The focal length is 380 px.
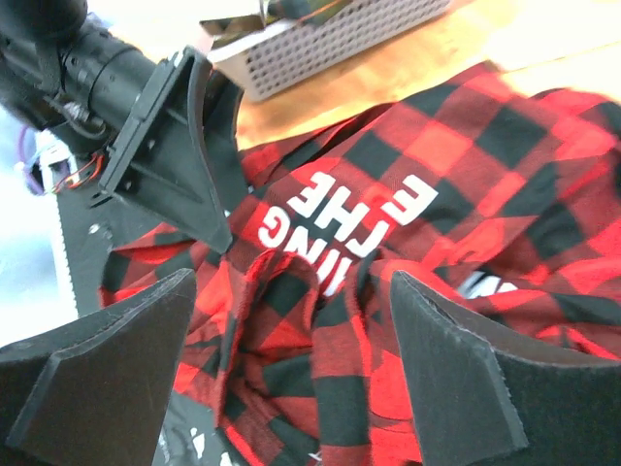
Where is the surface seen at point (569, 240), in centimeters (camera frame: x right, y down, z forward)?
(20.5, 0.8, 29.2)

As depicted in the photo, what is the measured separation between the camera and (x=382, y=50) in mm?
456

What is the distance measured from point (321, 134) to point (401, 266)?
0.171m

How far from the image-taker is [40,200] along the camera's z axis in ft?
1.525

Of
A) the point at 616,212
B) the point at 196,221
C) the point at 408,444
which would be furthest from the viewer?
the point at 616,212

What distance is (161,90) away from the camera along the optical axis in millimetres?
209

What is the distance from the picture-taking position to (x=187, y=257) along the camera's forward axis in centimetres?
33.9

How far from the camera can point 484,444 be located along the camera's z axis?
0.075 m

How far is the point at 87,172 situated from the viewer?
0.458 metres

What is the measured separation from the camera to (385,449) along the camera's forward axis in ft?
0.667

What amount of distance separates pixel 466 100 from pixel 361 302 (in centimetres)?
18.0

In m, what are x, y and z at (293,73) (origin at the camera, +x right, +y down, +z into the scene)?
(-0.016, -0.180, 0.430)

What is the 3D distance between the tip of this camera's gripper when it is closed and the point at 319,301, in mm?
164

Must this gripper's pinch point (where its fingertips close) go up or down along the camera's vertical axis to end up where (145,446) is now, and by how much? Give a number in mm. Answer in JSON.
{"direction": "down", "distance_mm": 42}

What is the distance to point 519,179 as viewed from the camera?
290mm

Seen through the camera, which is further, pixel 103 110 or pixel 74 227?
pixel 74 227

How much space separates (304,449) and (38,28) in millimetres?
312

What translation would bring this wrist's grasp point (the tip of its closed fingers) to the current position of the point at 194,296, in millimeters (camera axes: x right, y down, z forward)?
(-39, 7, 3)

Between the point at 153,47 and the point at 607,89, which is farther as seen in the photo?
the point at 153,47

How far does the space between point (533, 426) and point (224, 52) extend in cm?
37.2

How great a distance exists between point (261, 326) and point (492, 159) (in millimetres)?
227

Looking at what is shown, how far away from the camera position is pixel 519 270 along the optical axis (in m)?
0.296

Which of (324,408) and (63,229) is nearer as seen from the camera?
(324,408)

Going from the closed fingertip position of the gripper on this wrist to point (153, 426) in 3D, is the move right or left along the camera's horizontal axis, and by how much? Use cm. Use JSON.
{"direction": "left", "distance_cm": 4.0}

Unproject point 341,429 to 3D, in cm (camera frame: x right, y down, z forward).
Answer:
(2.1, 12.3, 23.2)

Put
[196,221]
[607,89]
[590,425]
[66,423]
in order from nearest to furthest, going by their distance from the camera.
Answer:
1. [590,425]
2. [66,423]
3. [196,221]
4. [607,89]

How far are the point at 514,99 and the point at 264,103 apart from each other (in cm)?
27.9
